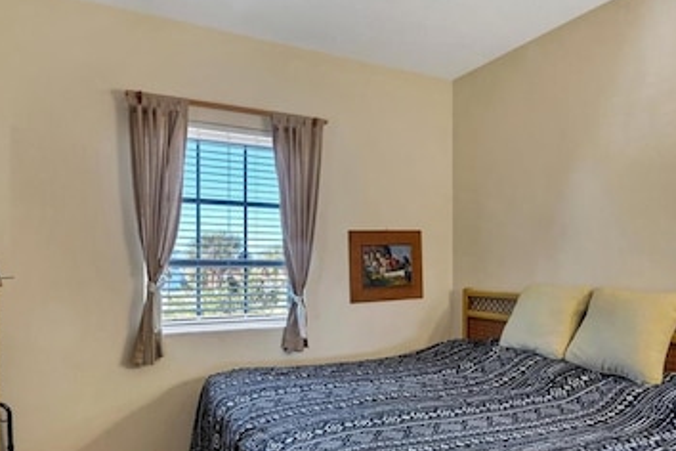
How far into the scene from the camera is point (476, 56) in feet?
12.1

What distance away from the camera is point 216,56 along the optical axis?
3333 mm

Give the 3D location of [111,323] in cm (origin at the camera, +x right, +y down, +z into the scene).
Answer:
(-131, 58, 294)

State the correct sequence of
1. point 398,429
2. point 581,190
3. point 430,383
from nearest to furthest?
point 398,429
point 430,383
point 581,190

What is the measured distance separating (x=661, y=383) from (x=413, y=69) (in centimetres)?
275

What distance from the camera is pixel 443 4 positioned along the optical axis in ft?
9.91

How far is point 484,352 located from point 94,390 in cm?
230

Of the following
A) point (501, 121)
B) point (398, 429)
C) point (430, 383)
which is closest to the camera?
point (398, 429)

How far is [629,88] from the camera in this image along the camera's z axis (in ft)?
9.25

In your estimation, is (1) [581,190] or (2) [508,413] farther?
(1) [581,190]

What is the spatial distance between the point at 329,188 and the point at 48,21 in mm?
1862

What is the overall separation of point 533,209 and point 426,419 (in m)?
1.89

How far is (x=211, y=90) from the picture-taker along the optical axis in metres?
3.29

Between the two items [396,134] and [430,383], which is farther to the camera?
[396,134]

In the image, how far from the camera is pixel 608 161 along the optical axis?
2885mm

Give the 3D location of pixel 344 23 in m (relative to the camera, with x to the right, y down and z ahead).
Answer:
(0.05, -1.22, 3.26)

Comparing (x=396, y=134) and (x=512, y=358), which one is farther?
(x=396, y=134)

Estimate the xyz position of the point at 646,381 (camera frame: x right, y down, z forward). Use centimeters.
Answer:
(139, 70, 216)

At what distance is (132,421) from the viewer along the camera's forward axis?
9.58 ft

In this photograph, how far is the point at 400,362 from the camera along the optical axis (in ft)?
10.2

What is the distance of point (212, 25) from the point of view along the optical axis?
3304 millimetres

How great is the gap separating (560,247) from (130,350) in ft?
8.81

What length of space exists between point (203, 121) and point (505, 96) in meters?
2.07
